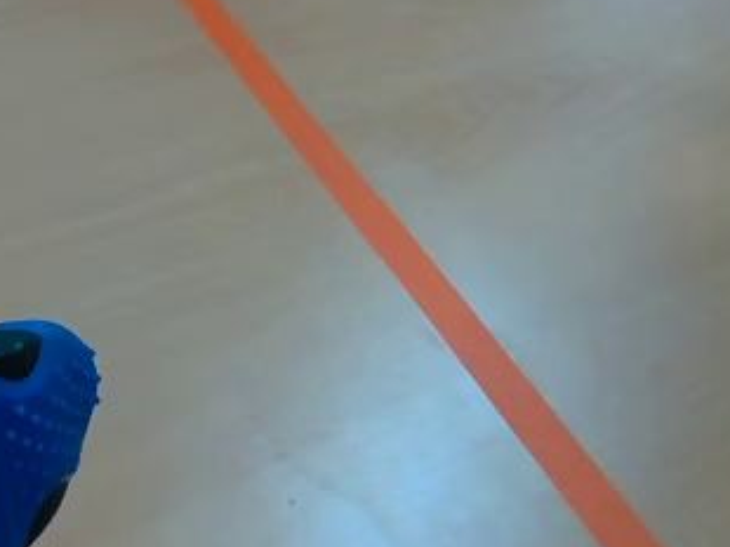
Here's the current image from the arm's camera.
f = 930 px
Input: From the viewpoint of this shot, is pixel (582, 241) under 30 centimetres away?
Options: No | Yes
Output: No
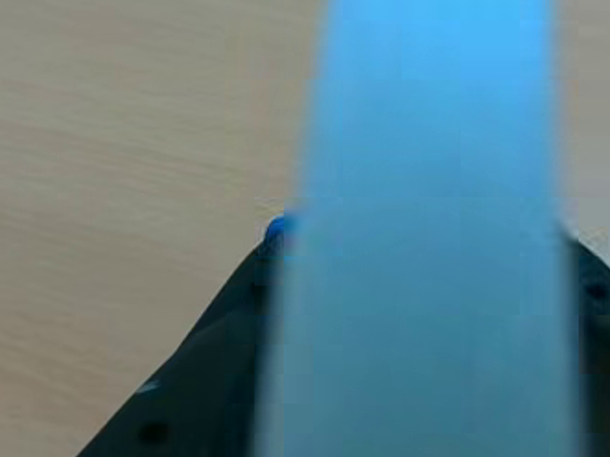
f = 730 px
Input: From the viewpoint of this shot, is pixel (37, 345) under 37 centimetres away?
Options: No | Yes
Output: Yes
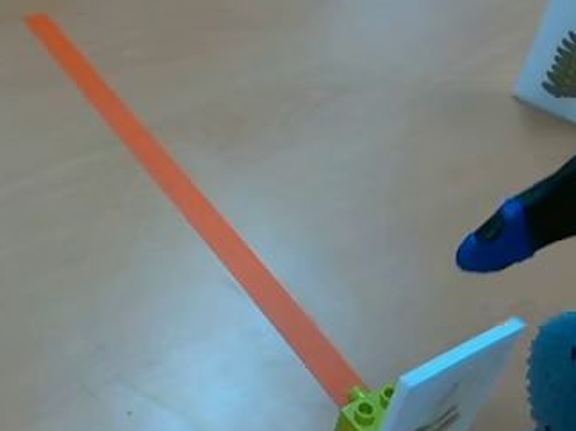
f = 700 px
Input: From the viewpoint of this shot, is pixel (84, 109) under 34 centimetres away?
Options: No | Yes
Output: No
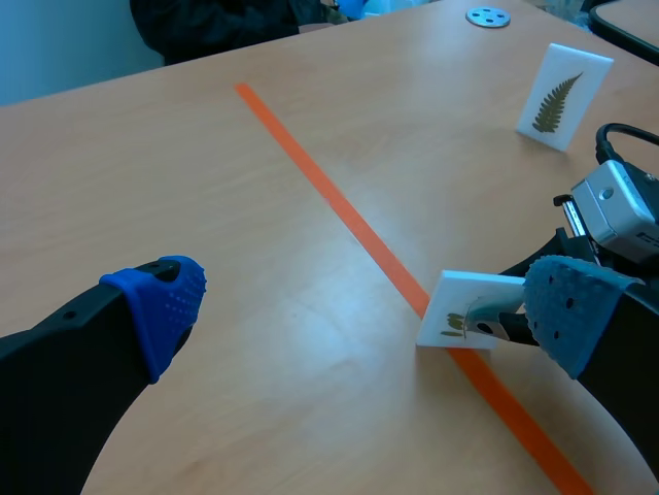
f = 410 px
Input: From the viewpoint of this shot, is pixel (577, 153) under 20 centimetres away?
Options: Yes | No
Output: No
